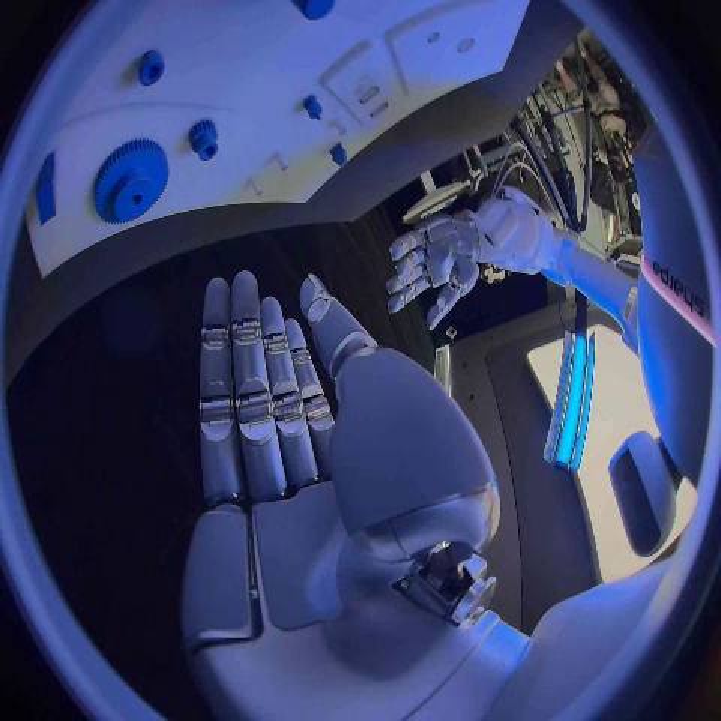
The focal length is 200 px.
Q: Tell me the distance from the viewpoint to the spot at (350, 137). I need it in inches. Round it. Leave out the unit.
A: 9
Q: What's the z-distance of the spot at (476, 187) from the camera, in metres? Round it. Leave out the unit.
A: 1.06
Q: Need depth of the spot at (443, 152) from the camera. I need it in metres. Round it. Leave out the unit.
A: 0.42
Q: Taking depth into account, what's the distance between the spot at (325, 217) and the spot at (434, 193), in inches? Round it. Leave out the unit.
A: 52
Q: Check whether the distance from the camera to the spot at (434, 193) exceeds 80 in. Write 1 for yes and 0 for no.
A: 0
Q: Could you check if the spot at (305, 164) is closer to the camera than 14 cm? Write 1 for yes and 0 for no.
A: 0
